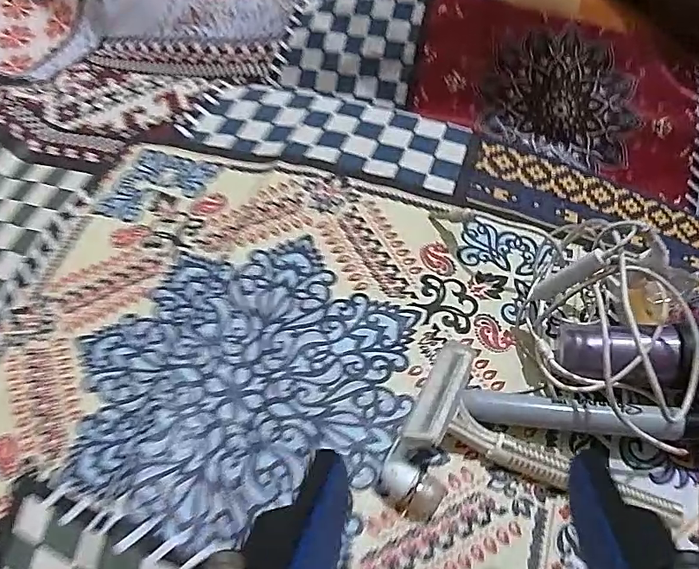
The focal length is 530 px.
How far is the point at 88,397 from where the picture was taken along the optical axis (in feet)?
0.574

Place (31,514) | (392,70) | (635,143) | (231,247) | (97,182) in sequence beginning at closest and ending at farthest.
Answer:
(31,514)
(231,247)
(97,182)
(635,143)
(392,70)

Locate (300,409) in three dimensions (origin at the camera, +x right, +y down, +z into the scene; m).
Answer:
(-0.017, 0.041, 0.176)

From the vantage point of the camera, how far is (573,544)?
147 mm

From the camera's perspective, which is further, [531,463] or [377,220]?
[377,220]

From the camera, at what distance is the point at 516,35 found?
0.317 m

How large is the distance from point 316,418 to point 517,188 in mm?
150

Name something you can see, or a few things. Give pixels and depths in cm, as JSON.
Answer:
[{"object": "big patchwork bedspread", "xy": [252, 327], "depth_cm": 19.5}]

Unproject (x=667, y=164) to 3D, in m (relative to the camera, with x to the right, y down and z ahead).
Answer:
(0.212, -0.087, 0.310)

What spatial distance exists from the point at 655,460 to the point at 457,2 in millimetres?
306

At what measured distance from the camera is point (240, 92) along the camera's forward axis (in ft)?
0.968

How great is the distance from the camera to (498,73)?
33.5 centimetres

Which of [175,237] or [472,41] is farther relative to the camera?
[472,41]

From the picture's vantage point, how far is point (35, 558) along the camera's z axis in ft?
0.449

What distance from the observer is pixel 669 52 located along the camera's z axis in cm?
29.9

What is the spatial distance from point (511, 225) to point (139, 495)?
189mm

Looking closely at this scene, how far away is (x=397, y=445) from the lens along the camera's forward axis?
16.6 cm

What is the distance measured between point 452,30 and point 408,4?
37 millimetres
